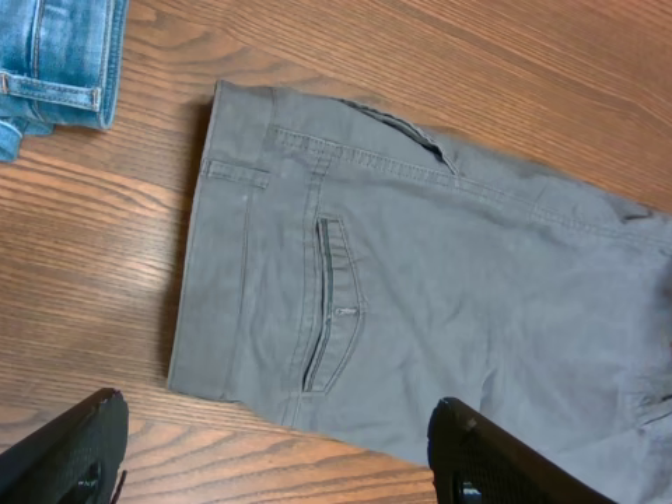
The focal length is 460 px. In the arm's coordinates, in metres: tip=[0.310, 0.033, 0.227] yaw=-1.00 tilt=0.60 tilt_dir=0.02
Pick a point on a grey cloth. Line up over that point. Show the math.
Grey cloth: at (415, 272)
Going straight down, the gripper lands at: (166, 314)
Error right in the image ~ 0.198 m
Error up in the image ~ 0.032 m
Image right, in the arm's axes = (cos(yaw), sin(yaw)) = (cos(-1.00), sin(-1.00)) = (0.540, -0.841)
Image up, in the arm's axes = (-sin(yaw), cos(yaw)) = (0.841, 0.540)
Move = error right * image right + error up * image up = 0.198 * (0.540, -0.841) + 0.032 * (0.841, 0.540) = (0.134, -0.149) m
New position = tip + move = (0.310, 0.033) + (0.134, -0.149) = (0.444, -0.116) m
Distance to move = sqrt(0.134**2 + (-0.149)**2) = 0.200 m
Already lined up (within 0.02 m)? 0.200 >= 0.02, so no
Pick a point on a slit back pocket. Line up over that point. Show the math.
Slit back pocket: at (340, 310)
Going straight down, the gripper lands at: (166, 314)
Error right in the image ~ 0.127 m
Error up in the image ~ 0.003 m
Image right, in the arm's axes = (cos(yaw), sin(yaw)) = (cos(-1.00), sin(-1.00)) = (0.540, -0.841)
Image up, in the arm's axes = (-sin(yaw), cos(yaw)) = (0.841, 0.540)
Move = error right * image right + error up * image up = 0.127 * (0.540, -0.841) + 0.003 * (0.841, 0.540) = (0.071, -0.105) m
New position = tip + move = (0.310, 0.033) + (0.071, -0.105) = (0.381, -0.072) m
Distance to move = sqrt(0.071**2 + (-0.105)**2) = 0.127 m
Already lined up (within 0.02 m)? 0.127 >= 0.02, so no
